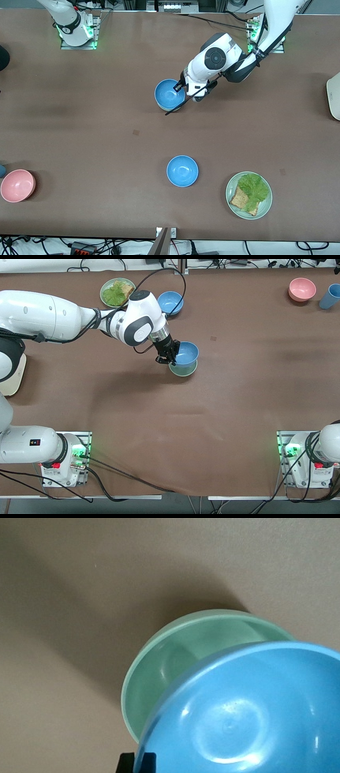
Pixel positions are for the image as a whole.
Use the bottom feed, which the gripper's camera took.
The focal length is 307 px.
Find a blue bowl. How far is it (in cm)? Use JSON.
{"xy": [274, 739], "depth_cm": 19.5}
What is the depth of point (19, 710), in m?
0.28
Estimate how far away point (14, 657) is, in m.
0.26
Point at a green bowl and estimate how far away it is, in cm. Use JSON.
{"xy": [165, 671], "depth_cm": 24.1}
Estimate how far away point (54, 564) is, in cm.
21.9
